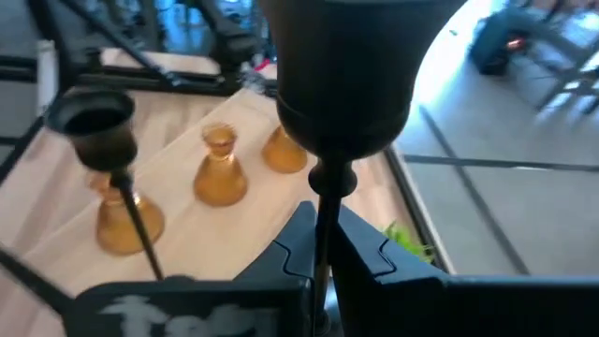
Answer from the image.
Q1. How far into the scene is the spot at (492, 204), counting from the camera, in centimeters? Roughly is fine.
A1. 192 cm.

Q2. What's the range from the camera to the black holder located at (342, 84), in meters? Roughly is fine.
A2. 0.06 m.

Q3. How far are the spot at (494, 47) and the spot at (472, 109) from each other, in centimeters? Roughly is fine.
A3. 92 cm.

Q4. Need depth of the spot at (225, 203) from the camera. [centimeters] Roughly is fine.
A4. 37 cm.

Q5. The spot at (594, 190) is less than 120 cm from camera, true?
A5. Nope.

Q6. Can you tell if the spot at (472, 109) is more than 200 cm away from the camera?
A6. Yep.

